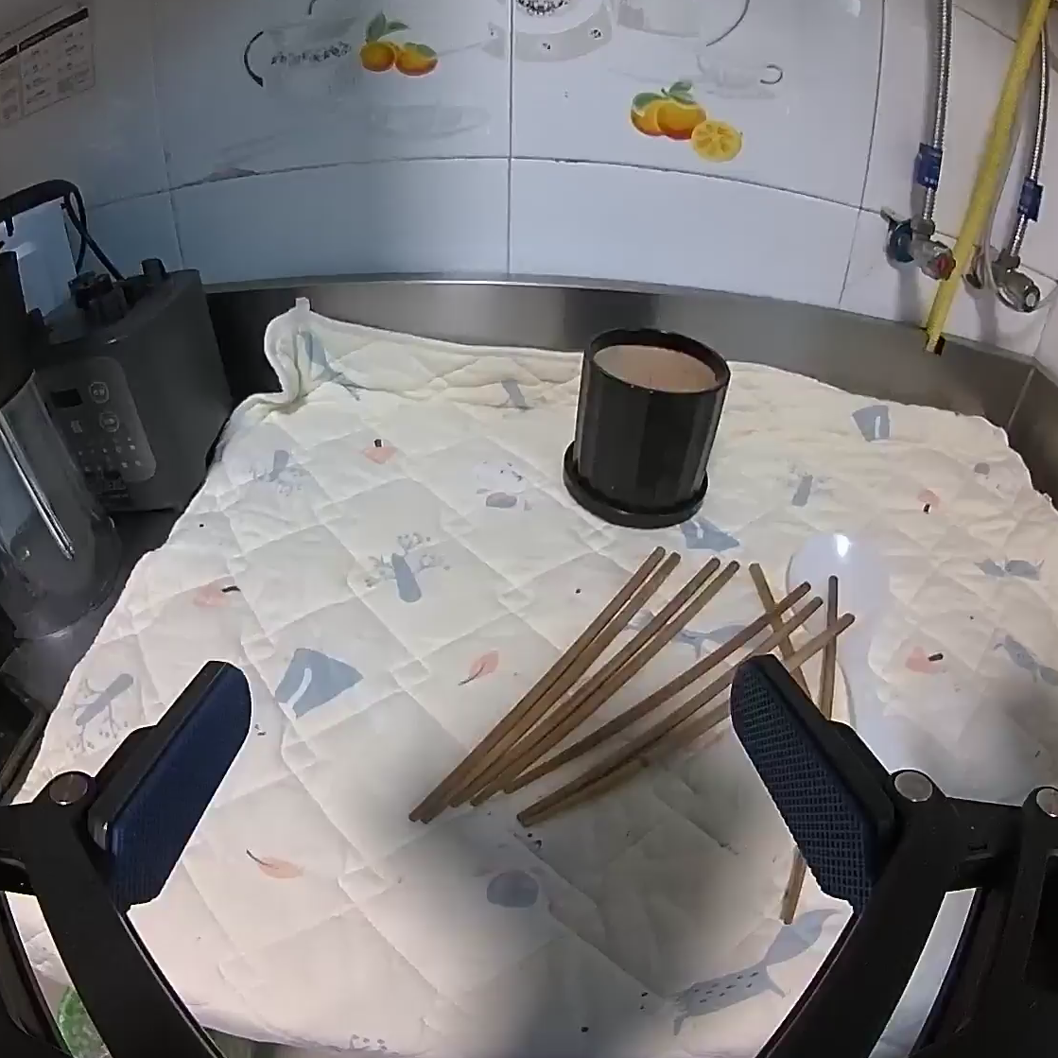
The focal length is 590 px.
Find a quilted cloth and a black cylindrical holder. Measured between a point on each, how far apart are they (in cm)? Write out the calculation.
Quilted cloth: at (384, 546), depth: about 39.2 cm
Black cylindrical holder: at (615, 473), depth: about 39.3 cm
Offset across the image: about 16.5 cm
Depth offset = 39.3 - 39.2 = 0.1 cm
Straight-line distance = sqrt(offset across the image^2 + depth offset^2) = sqrt(16.5^2 + 0.1^2) = 16.5 cm
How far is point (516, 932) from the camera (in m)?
0.205
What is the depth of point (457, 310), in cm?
49.9
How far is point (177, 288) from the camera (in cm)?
39.7
